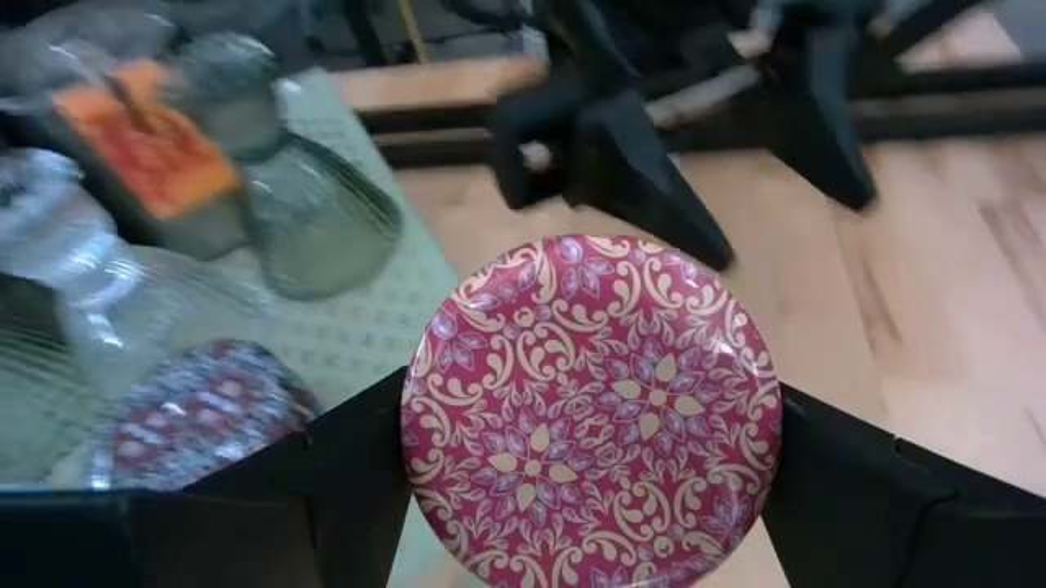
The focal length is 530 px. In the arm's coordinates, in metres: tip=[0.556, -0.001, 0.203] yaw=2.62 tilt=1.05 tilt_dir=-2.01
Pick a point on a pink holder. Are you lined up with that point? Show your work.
Pink holder: pixel (592, 414)
Where the gripper would land if it went straight down: (576, 392)
Gap right in the image ≈ 0.003 m
Gap up in the image ≈ -0.015 m
Image right, in the arm's axes = (cos(yaw), sin(yaw)) = (cos(2.62), sin(2.62)) = (-0.867, 0.498)
Image up, in the arm's axes = (-sin(yaw), cos(yaw)) = (-0.498, -0.867)
Move = gap right × image right + gap up × image up = 0.003 × (-0.867, 0.498) + (-0.015) × (-0.498, -0.867) = (0.005, 0.014) m
New position = tip + move = (0.556, -0.001) + (0.005, 0.014) = (0.561, 0.013) m
Distance to move = √(0.005² + 0.014²) = 0.015 m
Lined up (within 0.02 m)? 0.015 < 0.02, so yes
